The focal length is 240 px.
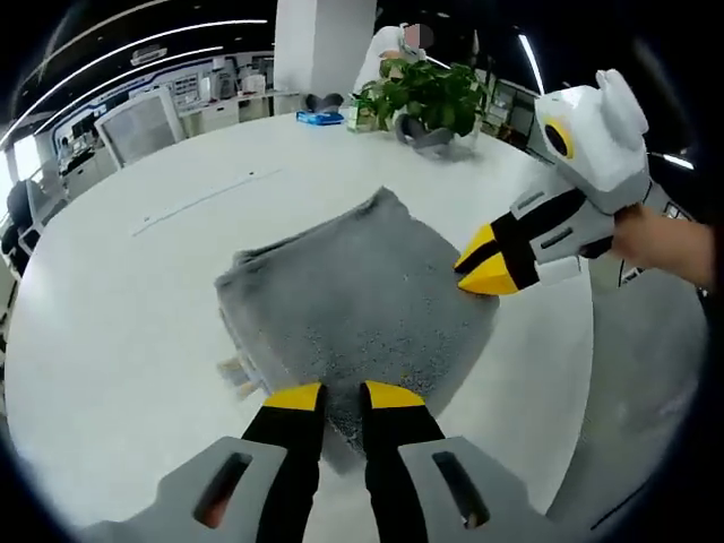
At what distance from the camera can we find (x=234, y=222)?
0.270 meters

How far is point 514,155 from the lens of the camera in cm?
89.2

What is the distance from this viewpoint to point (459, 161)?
555mm

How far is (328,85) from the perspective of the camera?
2371 mm

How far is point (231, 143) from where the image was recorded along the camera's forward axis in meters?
0.533

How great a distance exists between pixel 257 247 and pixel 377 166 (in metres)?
0.301

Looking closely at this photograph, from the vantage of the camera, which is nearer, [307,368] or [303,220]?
[307,368]

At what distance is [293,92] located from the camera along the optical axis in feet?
7.551

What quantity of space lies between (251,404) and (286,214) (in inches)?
8.83

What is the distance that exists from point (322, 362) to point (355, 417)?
0.119ft

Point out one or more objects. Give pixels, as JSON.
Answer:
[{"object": "round white table", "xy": [123, 339]}]

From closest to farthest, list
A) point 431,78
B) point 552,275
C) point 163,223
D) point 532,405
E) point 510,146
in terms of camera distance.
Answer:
point 552,275 → point 532,405 → point 163,223 → point 431,78 → point 510,146

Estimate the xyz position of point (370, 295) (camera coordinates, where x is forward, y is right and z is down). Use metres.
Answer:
(0.161, 0.012, 0.014)

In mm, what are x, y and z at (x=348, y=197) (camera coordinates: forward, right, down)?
(328, -4, -110)

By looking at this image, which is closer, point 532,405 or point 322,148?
point 532,405

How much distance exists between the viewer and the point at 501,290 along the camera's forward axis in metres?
0.149

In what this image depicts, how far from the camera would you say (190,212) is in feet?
0.937

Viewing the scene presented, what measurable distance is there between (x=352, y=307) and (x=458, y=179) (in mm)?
431
